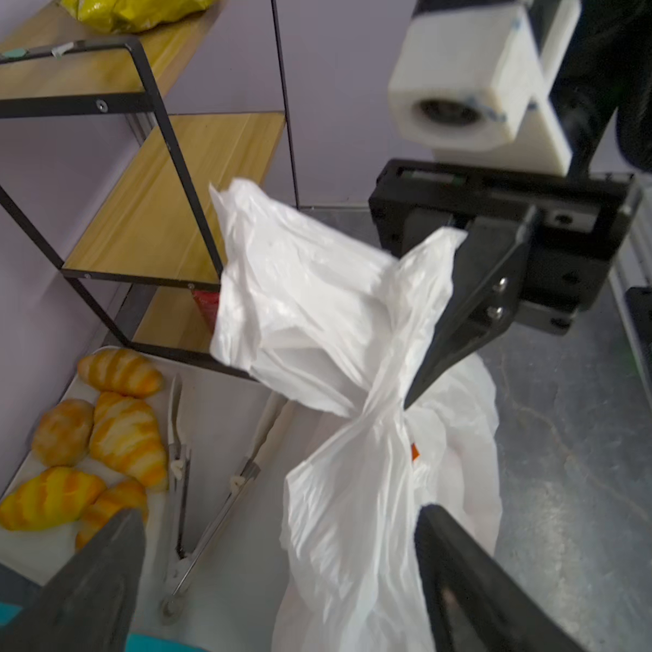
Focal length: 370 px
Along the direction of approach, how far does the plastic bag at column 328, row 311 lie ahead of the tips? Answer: Roughly 5 centimeters ahead of the tips.
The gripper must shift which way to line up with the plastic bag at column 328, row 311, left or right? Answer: Right, that's it.
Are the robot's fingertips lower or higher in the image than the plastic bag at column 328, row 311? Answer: In the image, the robot's fingertips appear lower than the plastic bag at column 328, row 311.
